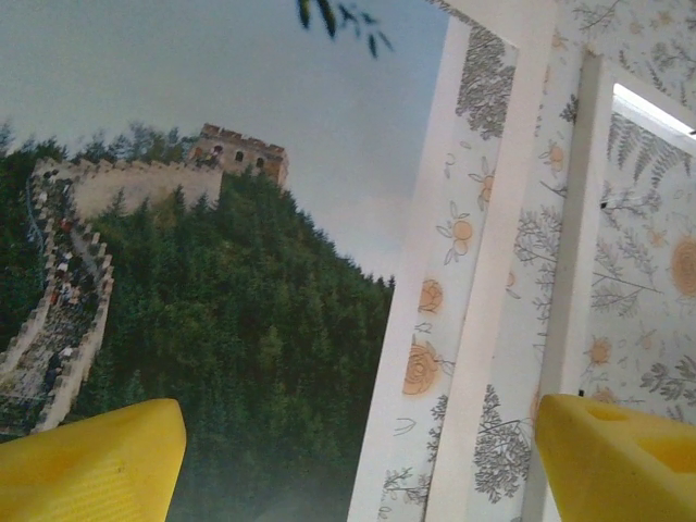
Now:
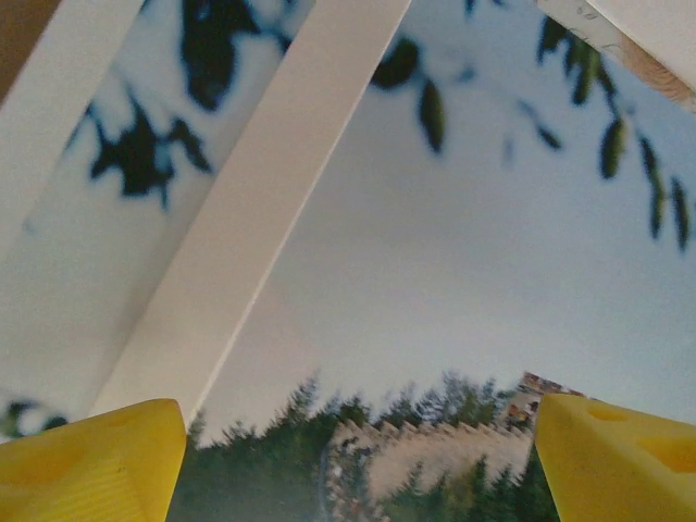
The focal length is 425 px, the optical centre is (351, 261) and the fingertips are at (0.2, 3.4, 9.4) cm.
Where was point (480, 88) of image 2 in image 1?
out of view
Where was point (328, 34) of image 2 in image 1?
out of view
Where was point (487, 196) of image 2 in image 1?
out of view
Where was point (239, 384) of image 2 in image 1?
out of view
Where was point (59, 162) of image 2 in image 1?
out of view
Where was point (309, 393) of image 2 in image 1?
[4, 135]
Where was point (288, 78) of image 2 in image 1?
out of view
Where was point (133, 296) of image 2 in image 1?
out of view
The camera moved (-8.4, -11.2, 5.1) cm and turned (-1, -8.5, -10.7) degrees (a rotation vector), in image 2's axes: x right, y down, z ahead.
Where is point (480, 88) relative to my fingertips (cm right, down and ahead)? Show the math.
Same point in image 1: out of view, so can't triangulate
Depth by eye ≈ 14.0 cm
Right of the camera = (x - centre x) · depth / focal length = (480 - 351) · 14.0 / 425 = 4.2 cm
Down from the camera = (y - centre y) · depth / focal length = (88 - 261) · 14.0 / 425 = -5.7 cm
Offset = (right, down, depth) - fingertips = (4.2, -5.7, 14.0) - (0.2, 3.4, 9.4) = (4.0, -9.1, 4.6) cm
Between the fingers? no
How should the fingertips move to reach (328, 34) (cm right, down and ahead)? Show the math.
Same point in image 1: out of view, so can't triangulate
Depth by eye ≈ 12.7 cm
Right of the camera = (x - centre x) · depth / focal length = (328 - 351) · 12.7 / 425 = -0.7 cm
Down from the camera = (y - centre y) · depth / focal length = (34 - 261) · 12.7 / 425 = -6.8 cm
Offset = (right, down, depth) - fingertips = (-0.7, -6.8, 12.7) - (0.2, 3.4, 9.4) = (-0.9, -10.2, 3.3) cm
Between the fingers? no
